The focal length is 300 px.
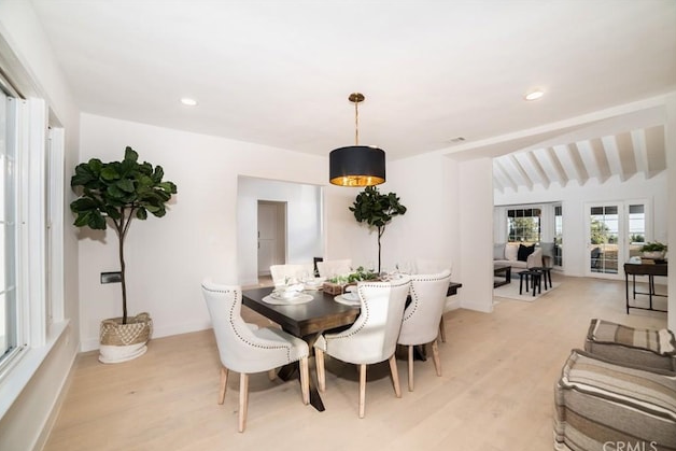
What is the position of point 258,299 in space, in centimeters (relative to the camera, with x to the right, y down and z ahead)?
(-69, 65, 259)

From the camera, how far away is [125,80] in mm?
2620

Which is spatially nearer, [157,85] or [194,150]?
[157,85]

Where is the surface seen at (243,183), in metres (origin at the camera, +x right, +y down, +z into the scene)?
(-2.47, -1.10, 7.82)

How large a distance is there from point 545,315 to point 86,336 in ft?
20.4

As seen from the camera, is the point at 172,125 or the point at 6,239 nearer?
the point at 6,239

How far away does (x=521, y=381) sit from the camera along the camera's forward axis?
2648 mm

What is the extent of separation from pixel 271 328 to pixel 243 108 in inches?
90.3

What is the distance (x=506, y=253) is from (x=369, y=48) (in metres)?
8.11

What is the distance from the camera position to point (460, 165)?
5.33 m

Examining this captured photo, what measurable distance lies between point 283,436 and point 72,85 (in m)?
3.43

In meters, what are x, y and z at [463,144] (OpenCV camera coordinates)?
(1.93, -1.24, 4.60)

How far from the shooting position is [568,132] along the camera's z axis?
12.6 feet

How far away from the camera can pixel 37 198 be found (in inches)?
78.4

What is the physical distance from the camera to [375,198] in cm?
526

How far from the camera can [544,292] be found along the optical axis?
21.0 ft

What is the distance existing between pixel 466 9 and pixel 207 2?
1542mm

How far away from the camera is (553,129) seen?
370 centimetres

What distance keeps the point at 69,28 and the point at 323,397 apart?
10.4ft

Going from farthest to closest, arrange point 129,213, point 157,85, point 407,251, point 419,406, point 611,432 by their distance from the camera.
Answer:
point 407,251
point 129,213
point 157,85
point 419,406
point 611,432

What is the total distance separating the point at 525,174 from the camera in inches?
351

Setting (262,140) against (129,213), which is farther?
(262,140)

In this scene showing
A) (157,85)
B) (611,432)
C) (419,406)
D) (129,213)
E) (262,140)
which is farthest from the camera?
(262,140)
